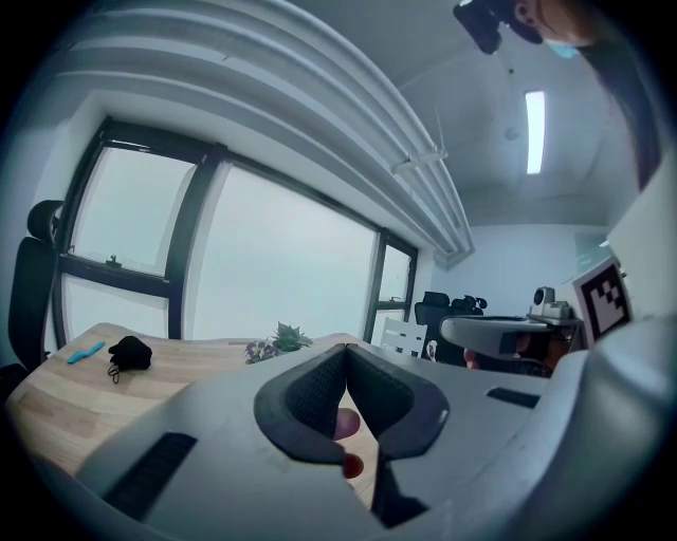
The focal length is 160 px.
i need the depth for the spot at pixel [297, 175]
roughly 1.0 m
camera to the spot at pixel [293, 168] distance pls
roughly 1.0 m
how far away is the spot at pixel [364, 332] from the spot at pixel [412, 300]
roughly 1.0 m
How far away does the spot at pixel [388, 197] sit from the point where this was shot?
roughly 1.4 m
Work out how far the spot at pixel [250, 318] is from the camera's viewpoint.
roughly 1.0 m
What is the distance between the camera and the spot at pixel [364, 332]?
roughly 1.6 m
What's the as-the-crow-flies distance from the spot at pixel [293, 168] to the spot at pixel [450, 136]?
roughly 2.2 m
